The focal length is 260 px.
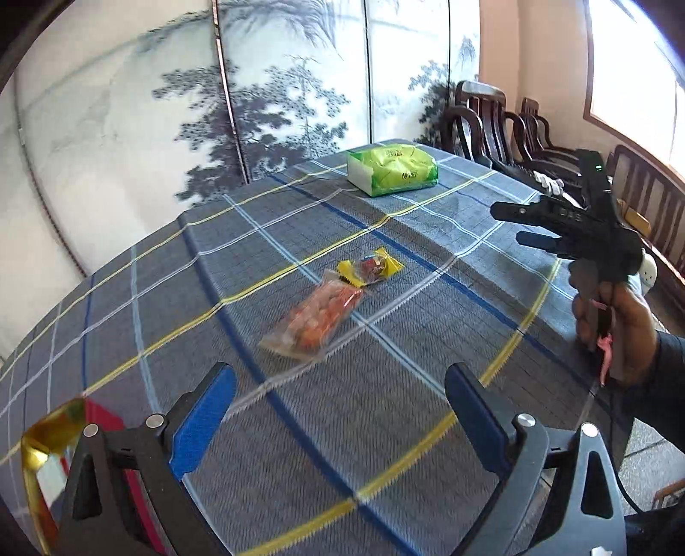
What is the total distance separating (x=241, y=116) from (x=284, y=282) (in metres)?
0.488

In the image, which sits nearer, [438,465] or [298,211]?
[438,465]

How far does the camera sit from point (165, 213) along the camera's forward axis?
51.0 centimetres

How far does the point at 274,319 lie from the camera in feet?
0.803

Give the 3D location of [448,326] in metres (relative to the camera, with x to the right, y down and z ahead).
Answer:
(0.098, 0.033, 0.226)

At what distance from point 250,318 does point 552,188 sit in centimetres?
97.2

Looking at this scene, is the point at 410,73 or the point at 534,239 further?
the point at 410,73

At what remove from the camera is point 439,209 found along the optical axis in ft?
1.204

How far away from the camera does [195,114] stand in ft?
1.375

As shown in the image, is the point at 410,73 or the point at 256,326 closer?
the point at 256,326

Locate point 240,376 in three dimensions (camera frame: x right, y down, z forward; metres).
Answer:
(-0.085, 0.073, 0.204)

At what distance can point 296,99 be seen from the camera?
562 mm

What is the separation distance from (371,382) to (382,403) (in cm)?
1.9

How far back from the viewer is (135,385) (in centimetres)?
19.4

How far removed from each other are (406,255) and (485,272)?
9.5 centimetres

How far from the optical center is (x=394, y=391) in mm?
189

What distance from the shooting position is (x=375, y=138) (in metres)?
0.848

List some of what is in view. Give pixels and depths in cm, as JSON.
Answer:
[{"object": "counter", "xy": [428, 385], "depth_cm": 19.0}, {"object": "painted folding screen", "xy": [278, 94], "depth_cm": 51.9}, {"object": "yellow wrapper", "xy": [373, 267], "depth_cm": 25.4}]
